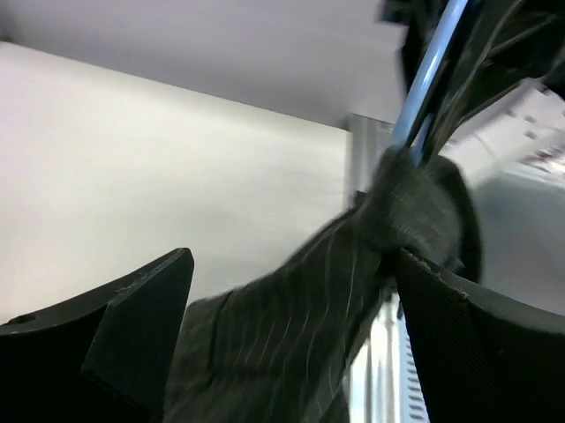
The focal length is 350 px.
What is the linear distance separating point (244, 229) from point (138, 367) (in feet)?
1.483

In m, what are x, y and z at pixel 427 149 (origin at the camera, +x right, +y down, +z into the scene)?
(0.053, -0.024, 0.129)

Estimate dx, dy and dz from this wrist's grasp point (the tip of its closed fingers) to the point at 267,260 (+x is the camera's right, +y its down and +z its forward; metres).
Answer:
(-0.032, 0.055, 0.380)

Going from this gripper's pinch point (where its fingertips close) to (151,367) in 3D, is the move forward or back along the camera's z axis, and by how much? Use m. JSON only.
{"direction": "back", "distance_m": 0.041}

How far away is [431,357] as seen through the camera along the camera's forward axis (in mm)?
108

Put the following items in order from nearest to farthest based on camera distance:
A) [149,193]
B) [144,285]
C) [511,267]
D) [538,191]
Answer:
[144,285] < [149,193] < [511,267] < [538,191]

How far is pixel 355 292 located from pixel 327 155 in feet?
1.827

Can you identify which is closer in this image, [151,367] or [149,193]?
[151,367]

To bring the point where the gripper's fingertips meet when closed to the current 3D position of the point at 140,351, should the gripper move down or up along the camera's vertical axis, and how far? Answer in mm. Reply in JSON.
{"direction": "down", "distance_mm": 22}

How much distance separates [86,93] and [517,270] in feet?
2.800

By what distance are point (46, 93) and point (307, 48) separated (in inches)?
19.08

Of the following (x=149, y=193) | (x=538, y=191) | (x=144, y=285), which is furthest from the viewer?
(x=538, y=191)

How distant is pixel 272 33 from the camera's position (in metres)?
0.628

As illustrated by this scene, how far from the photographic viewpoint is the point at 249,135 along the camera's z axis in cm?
66.2

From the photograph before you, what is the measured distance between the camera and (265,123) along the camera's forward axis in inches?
27.08

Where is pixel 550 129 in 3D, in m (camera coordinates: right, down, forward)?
(0.298, -0.093, 0.385)

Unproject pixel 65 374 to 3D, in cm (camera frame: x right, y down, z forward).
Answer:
(-4.5, 3.3, 6.9)

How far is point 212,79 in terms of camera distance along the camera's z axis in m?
0.730

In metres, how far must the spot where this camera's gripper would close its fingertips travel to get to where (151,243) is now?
0.411

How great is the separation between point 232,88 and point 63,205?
0.409 meters

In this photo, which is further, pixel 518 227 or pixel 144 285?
pixel 518 227

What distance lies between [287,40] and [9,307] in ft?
1.955

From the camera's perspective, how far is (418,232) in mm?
140

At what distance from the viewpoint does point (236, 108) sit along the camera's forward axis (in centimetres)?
69.3

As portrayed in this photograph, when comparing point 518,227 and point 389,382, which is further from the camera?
point 518,227

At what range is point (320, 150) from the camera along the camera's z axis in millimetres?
677

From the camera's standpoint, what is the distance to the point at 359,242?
140 millimetres
